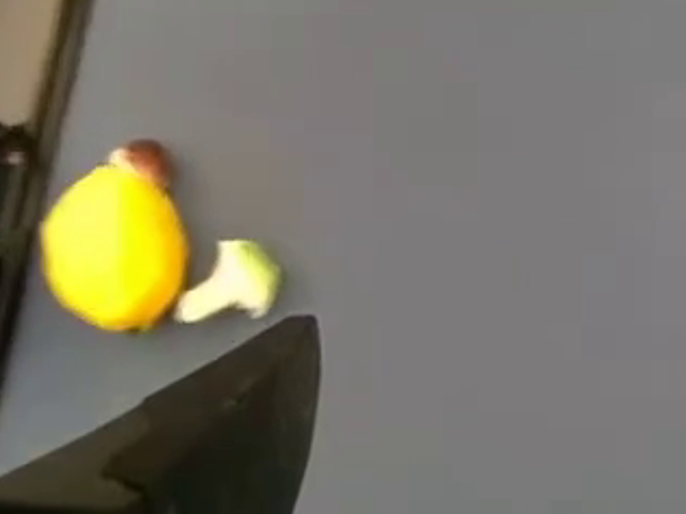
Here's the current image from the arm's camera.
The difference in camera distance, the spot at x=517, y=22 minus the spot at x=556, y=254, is four centimetres.
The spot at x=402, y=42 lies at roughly thirty-two centimetres from the camera.
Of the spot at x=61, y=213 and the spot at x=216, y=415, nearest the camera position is the spot at x=216, y=415.
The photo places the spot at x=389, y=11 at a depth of thirty-two centimetres.
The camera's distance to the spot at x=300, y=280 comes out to twenty-nine centimetres.
